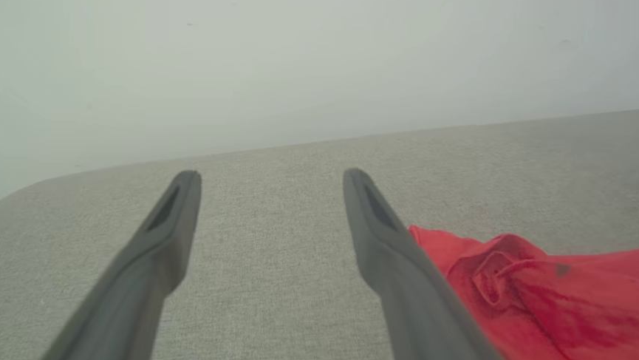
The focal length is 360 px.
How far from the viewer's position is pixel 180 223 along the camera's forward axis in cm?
8.6

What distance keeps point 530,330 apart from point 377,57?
50.9 cm

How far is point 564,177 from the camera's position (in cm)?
38.1

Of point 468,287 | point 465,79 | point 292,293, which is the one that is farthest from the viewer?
point 465,79

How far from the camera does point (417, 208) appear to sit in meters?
0.351

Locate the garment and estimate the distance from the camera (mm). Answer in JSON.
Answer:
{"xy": [598, 321], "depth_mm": 195}

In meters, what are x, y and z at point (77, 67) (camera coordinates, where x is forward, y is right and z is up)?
(0.574, -0.415, 0.193)

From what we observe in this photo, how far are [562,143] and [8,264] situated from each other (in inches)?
24.06

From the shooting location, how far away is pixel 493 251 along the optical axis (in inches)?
8.94

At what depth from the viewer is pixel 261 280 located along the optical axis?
0.938 ft

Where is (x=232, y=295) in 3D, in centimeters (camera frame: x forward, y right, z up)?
(27.5, -6.5, -8.6)

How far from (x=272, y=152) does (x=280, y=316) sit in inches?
10.71

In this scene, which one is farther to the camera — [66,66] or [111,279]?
[66,66]

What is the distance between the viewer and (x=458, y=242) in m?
0.268

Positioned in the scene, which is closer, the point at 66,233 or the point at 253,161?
the point at 66,233

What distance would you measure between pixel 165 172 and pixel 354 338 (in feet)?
1.093

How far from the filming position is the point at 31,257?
1.074 feet

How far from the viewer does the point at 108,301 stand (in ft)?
0.216
